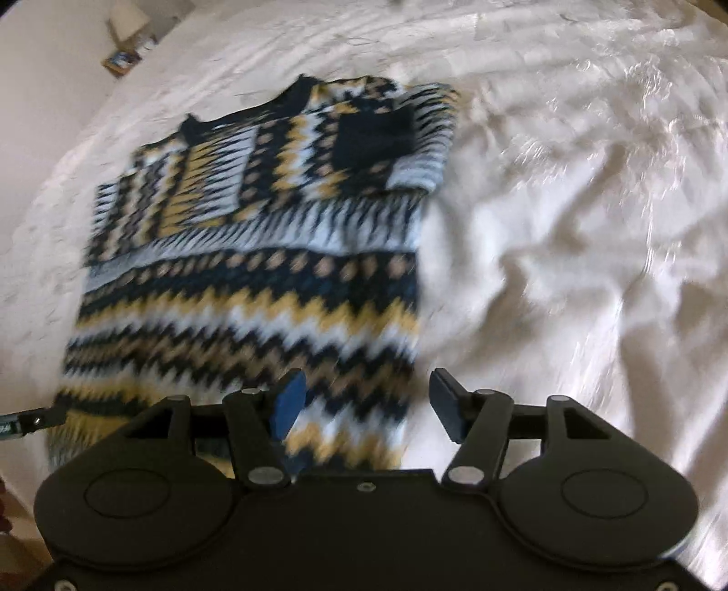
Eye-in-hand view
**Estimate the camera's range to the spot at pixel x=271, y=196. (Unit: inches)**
9.5 in.

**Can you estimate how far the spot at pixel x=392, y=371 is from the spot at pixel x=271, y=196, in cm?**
About 15.9 cm, straight-line.

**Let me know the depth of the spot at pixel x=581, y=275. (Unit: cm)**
The spot at pixel x=581, y=275 sits about 15.3 cm away.

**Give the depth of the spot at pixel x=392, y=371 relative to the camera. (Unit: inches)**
It's 6.4 in away.

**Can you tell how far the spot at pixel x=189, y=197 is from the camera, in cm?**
The camera is 27.5 cm from the spot at pixel x=189, y=197.

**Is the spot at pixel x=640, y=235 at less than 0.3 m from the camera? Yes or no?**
yes

